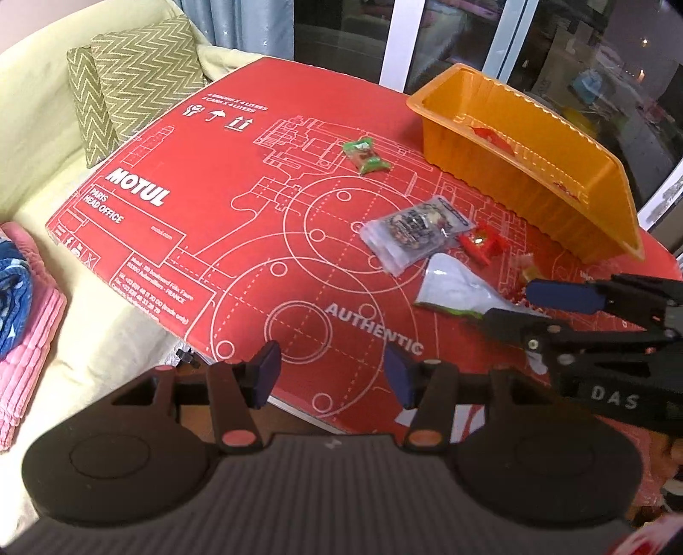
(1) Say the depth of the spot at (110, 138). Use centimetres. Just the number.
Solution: 68.9
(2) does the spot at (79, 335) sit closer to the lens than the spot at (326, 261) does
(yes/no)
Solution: no
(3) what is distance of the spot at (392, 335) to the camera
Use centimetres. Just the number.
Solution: 20.3
